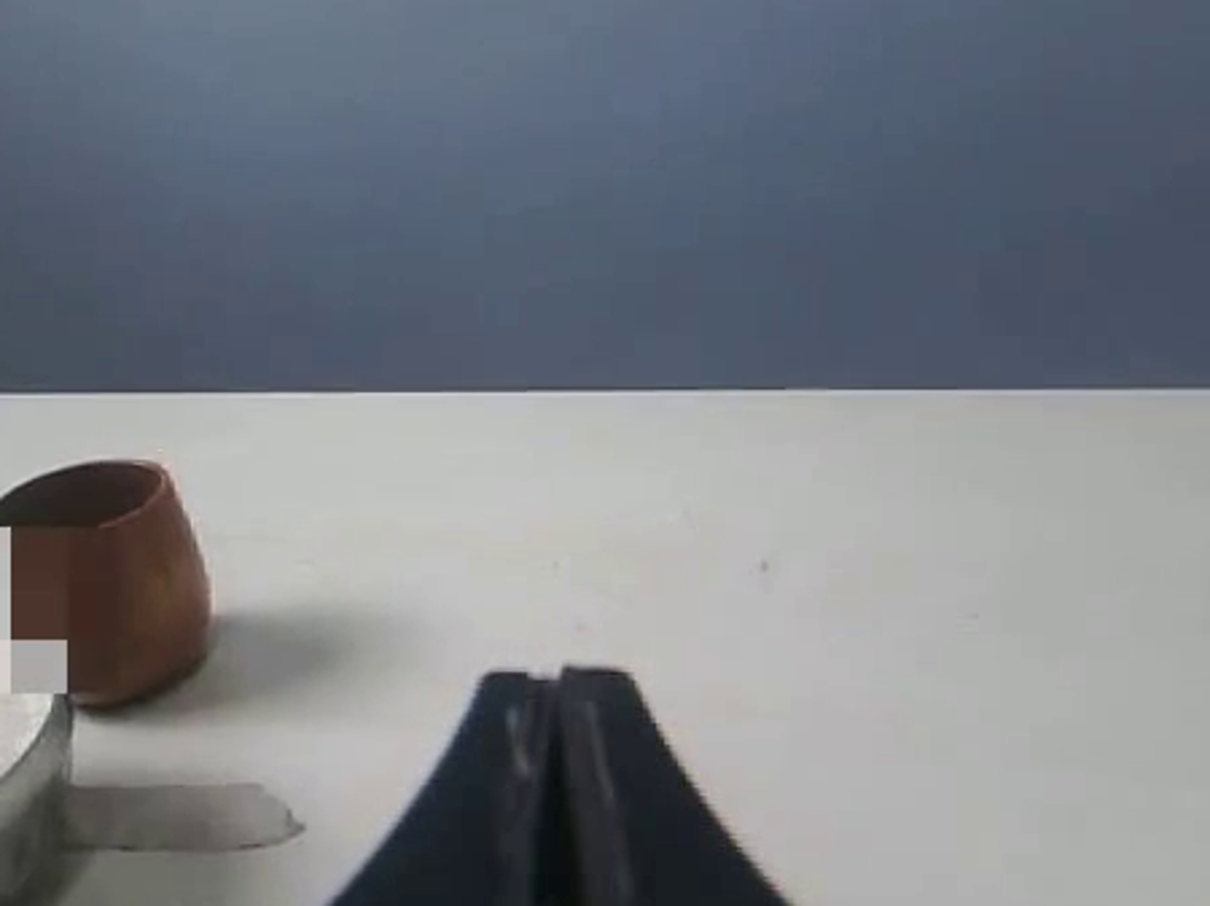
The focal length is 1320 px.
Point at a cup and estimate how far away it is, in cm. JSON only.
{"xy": [106, 571], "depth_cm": 47.5}
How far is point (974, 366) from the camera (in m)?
0.925
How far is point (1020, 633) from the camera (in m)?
0.487
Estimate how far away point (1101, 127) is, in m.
0.837
